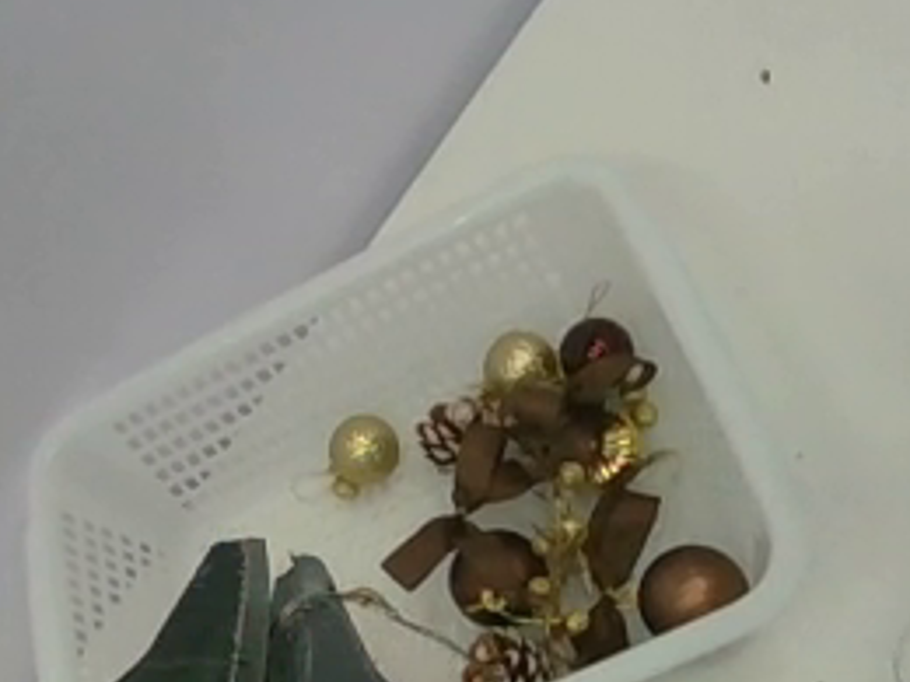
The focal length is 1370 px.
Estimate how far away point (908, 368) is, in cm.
63.7
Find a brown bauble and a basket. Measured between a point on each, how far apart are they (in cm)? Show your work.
Brown bauble: at (694, 578), depth ~ 59.0 cm
Basket: at (194, 456), depth ~ 77.4 cm
Difference in the image plane ~ 22.9 cm
Depth difference = 77.4 - 59.0 = 18.4 cm
Straight-line distance = sqrt(difference in the image plane**2 + depth difference**2) = sqrt(22.9**2 + 18.4**2) = 29.4 cm
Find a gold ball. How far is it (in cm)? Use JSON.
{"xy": [523, 358], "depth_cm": 70.3}
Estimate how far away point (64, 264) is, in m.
0.72
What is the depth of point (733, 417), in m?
0.56
